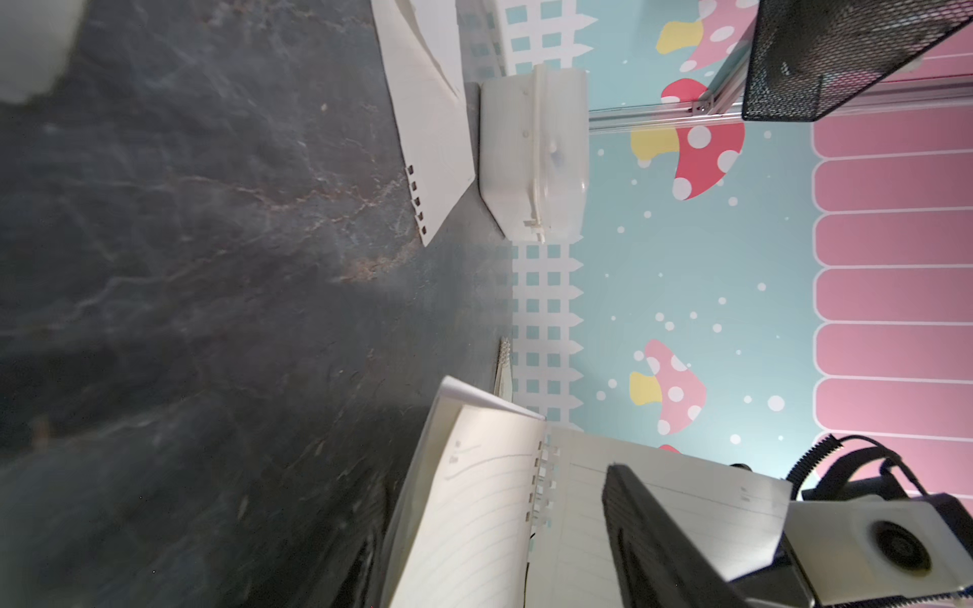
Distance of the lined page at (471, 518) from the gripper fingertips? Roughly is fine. The lined page at (471, 518) is located 0.04 m from the end effector's fingertips.
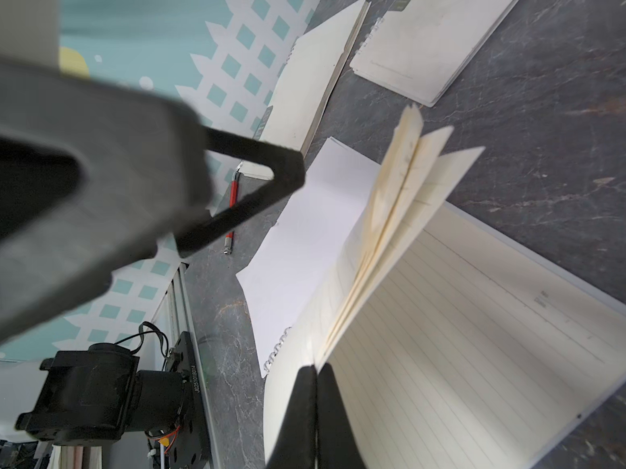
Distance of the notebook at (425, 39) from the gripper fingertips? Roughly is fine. The notebook at (425, 39) is located 0.30 m from the end effector's fingertips.
